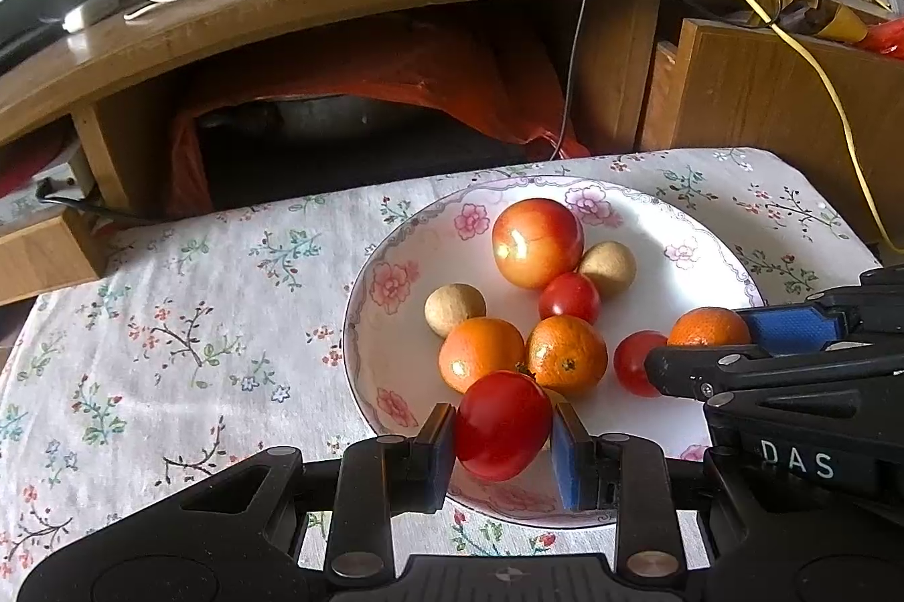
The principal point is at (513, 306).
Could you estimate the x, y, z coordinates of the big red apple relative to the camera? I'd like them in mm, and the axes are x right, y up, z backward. (13, 26, -215)
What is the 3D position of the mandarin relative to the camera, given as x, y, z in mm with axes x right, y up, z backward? (70, -9, -166)
